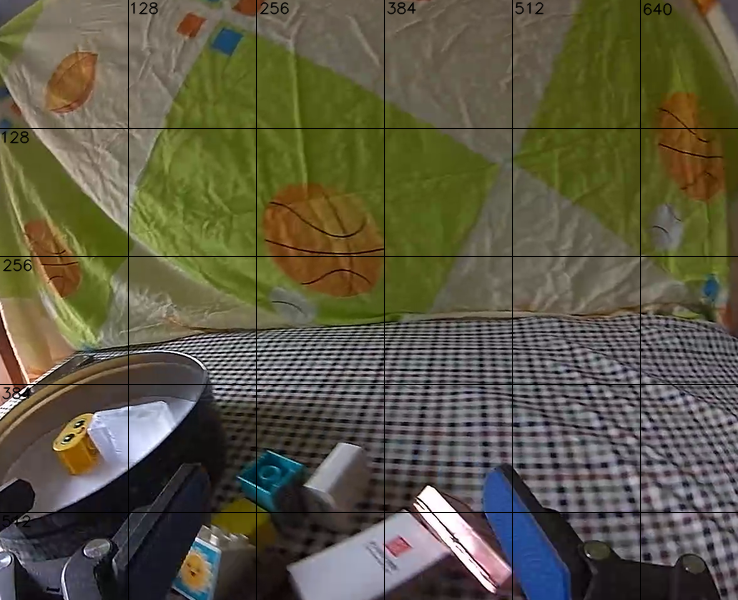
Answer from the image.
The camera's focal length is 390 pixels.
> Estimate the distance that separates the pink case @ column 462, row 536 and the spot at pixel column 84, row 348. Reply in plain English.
About 74.1 cm.
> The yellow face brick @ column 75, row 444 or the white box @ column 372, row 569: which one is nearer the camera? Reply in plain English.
That's the white box.
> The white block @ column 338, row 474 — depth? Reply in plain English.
Depth: 21.8 cm.
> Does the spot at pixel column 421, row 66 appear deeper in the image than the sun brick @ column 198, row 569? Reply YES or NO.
YES
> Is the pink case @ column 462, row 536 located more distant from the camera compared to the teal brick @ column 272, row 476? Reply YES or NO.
NO
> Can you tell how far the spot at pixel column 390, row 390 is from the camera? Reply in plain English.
Maybe 37.9 cm.
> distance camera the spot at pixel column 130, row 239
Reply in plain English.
I'd estimate 53.3 cm.
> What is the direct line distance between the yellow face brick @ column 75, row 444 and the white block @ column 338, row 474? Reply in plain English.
It's about 25.8 cm.
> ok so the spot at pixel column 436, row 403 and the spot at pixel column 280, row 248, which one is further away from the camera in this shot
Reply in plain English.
The spot at pixel column 280, row 248 is the more distant one.
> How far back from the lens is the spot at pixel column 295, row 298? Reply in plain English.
54.3 cm from the camera.
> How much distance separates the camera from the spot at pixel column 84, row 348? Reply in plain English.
59.4 cm or so.
